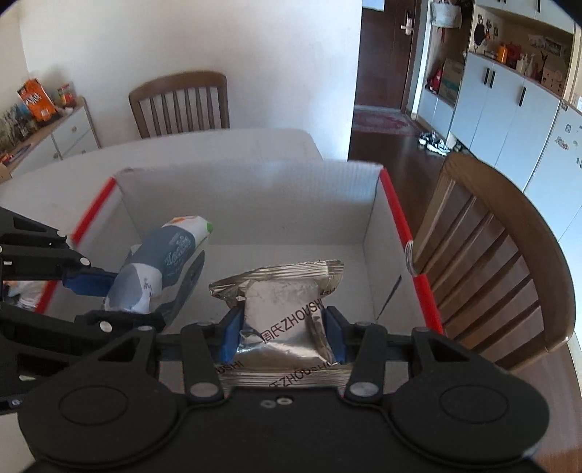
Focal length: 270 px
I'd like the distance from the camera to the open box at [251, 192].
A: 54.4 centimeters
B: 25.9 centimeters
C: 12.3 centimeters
B
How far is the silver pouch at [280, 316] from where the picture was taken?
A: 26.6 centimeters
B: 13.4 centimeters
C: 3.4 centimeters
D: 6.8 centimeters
B
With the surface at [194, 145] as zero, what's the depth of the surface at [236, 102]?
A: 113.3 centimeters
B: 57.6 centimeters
B
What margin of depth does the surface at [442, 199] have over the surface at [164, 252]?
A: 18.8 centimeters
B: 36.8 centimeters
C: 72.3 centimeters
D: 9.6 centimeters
B
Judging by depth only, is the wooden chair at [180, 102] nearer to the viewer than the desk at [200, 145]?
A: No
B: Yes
A
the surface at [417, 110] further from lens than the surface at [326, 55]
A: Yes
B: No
A
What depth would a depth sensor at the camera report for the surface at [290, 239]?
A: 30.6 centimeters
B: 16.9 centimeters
A
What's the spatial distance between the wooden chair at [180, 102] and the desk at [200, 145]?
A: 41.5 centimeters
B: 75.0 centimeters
B
